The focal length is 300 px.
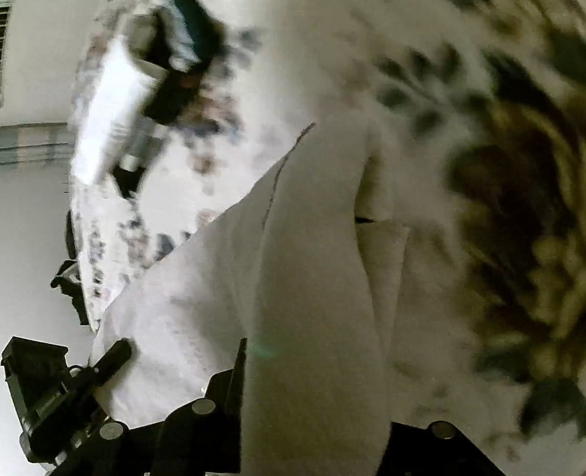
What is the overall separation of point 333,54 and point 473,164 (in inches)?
5.76

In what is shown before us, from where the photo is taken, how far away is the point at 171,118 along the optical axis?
0.378 meters

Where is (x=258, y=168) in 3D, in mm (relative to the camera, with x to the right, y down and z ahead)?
(-33, -69, 292)

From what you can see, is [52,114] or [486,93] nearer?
[486,93]

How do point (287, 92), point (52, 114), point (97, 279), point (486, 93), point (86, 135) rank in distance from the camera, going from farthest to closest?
1. point (52, 114)
2. point (97, 279)
3. point (86, 135)
4. point (287, 92)
5. point (486, 93)

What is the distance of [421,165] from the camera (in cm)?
18.7

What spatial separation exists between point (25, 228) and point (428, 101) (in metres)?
2.561

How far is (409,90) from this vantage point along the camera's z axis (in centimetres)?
18.6

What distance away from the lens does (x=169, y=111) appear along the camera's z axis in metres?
0.360

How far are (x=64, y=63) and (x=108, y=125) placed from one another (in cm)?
171.1

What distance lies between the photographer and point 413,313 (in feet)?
0.637

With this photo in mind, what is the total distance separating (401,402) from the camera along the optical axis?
0.194m

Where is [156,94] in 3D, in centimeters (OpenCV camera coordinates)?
(-16.8, -18.8, 32.4)

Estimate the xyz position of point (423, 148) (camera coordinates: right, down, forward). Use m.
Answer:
(0.088, -0.062, 0.184)

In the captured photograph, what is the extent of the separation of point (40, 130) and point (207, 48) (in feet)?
7.047

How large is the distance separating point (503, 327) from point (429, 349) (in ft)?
0.184

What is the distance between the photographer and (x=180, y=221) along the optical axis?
402 millimetres

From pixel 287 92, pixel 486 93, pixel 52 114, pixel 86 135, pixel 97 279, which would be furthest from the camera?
pixel 52 114

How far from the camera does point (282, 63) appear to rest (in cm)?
26.0

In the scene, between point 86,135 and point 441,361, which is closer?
point 441,361

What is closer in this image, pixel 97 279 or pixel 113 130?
pixel 113 130

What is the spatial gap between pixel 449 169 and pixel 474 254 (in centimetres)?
5.6

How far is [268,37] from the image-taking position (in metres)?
0.267
